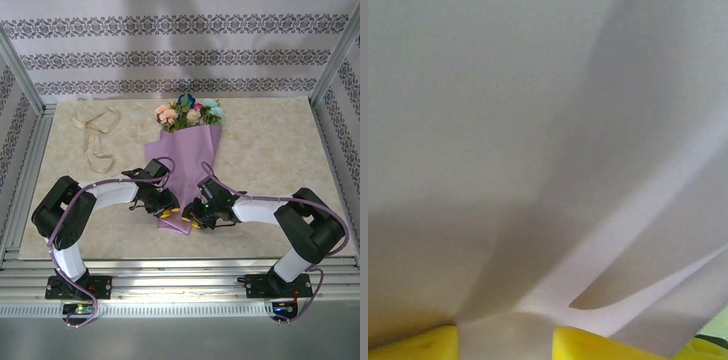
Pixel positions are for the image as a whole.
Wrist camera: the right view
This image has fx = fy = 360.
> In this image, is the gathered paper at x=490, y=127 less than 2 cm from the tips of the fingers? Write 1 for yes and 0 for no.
0
